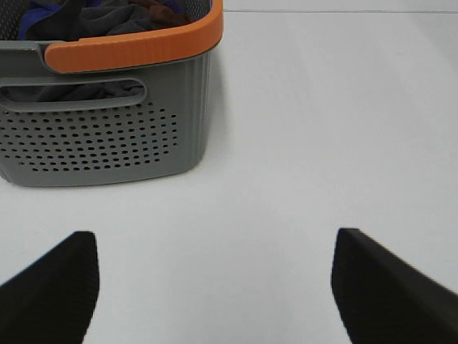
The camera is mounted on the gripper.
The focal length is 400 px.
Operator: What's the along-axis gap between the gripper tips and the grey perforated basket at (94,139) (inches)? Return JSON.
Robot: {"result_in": 10.2}
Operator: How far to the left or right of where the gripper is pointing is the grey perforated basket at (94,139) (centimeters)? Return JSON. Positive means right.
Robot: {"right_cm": -11.0}
